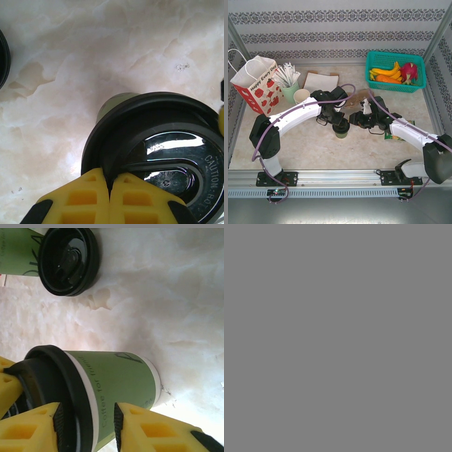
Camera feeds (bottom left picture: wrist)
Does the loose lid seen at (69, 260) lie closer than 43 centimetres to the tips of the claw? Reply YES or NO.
YES
